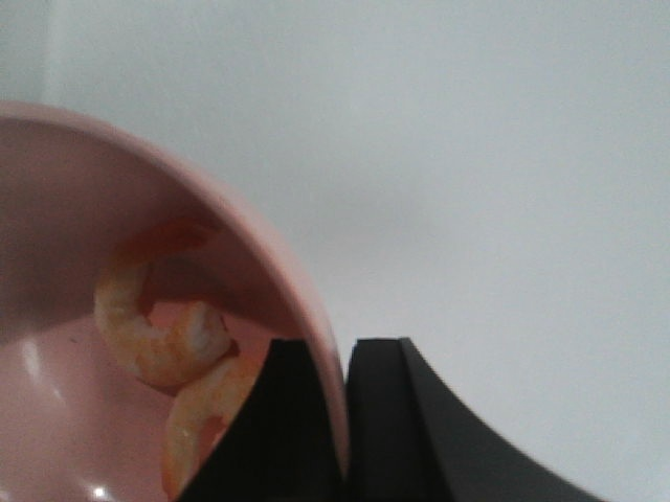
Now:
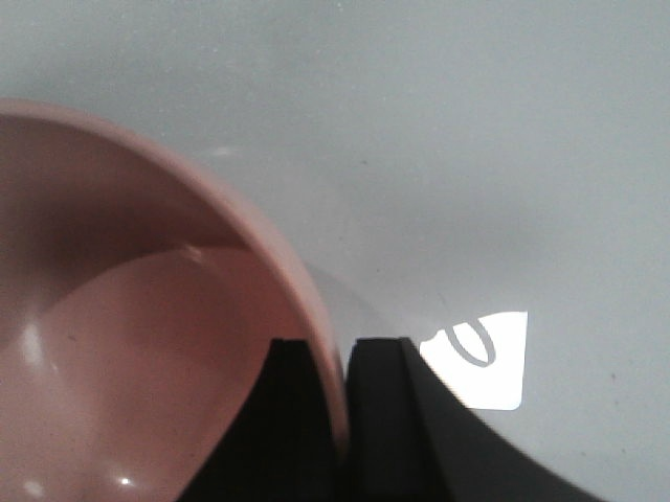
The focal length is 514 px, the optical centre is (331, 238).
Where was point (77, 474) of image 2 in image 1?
out of view
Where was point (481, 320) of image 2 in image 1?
out of view
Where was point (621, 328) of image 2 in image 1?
out of view
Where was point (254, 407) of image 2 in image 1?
on the gripper
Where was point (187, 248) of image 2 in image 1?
hidden
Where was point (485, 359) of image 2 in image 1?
out of view
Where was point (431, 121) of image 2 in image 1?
hidden
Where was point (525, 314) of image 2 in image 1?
out of view
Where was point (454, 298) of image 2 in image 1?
out of view
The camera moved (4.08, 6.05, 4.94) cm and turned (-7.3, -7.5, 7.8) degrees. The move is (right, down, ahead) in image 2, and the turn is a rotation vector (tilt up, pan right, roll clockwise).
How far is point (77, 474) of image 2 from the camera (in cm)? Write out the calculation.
In image 1: out of view, so can't triangulate
Estimated depth ≈ 15.5 cm
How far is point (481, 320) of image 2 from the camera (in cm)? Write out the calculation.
In image 1: out of view, so can't triangulate
Estimated depth ≈ 18.5 cm
